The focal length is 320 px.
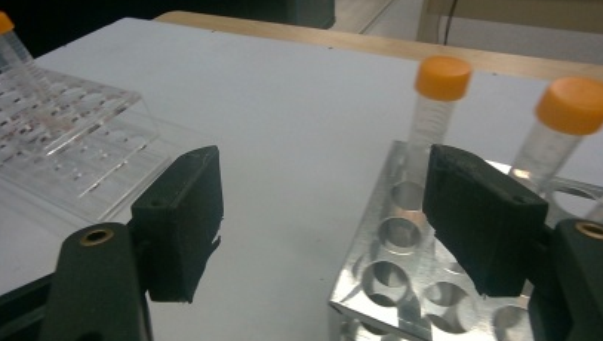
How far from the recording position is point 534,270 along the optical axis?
71 millimetres

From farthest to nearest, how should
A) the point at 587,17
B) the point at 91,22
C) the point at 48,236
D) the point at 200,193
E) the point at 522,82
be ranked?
the point at 587,17
the point at 91,22
the point at 522,82
the point at 48,236
the point at 200,193

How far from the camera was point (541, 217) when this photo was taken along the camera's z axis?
70 mm

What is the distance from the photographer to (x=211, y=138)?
0.31 m

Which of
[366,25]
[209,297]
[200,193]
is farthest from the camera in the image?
[366,25]

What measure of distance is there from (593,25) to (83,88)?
1.63 m

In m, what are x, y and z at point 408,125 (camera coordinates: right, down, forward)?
(0.102, -0.043, 0.308)

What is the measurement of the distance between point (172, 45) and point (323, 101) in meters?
0.28

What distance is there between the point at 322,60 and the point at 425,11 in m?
1.27

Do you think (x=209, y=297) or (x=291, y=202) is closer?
(x=209, y=297)

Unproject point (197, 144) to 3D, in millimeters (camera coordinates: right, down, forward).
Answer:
(-99, -25, 307)

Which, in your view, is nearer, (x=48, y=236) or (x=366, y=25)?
(x=48, y=236)

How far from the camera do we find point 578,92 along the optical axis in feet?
0.36

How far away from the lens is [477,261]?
0.263 feet

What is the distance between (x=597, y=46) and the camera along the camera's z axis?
1785mm

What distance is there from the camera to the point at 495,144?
0.921 ft

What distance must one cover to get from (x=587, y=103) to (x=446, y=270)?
75 mm

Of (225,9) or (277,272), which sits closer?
(277,272)

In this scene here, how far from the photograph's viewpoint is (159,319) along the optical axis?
0.19 metres

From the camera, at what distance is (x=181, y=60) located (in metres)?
0.44

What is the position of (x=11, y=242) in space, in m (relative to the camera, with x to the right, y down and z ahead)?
(-0.218, 0.054, 0.239)

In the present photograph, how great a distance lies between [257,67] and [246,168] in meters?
0.18

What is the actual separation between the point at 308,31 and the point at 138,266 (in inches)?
20.89
